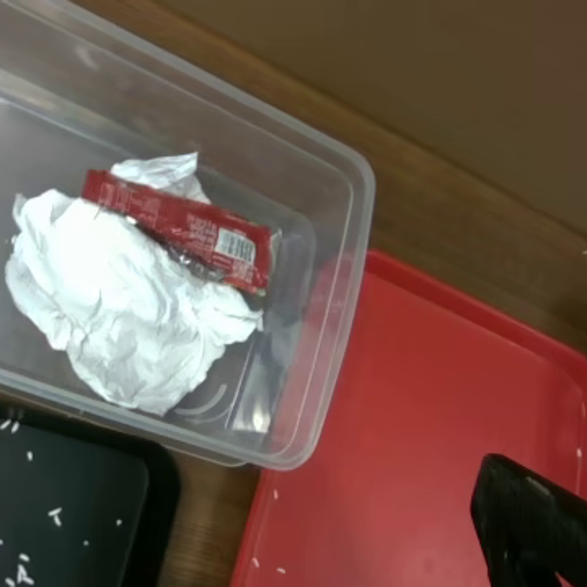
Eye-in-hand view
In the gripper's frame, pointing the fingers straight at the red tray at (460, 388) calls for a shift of 7.5 inches to the right and 7.0 inches down.
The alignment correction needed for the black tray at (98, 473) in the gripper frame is 2.9 inches to the left and 6.4 inches down.
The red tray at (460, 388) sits 14.9 inches from the gripper's fingertips.
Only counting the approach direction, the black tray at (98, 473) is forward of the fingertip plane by 6.5 inches.
